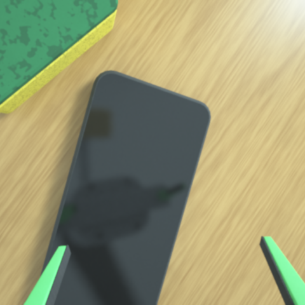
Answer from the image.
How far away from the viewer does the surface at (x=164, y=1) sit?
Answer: Approx. 142 mm
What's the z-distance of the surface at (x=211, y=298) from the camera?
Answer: Approx. 171 mm
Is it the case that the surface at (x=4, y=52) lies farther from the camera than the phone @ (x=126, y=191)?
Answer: No
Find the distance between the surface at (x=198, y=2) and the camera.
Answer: Approx. 147 mm
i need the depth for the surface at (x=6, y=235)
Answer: Approx. 137 mm
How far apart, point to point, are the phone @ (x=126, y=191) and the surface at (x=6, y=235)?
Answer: Approx. 67 mm
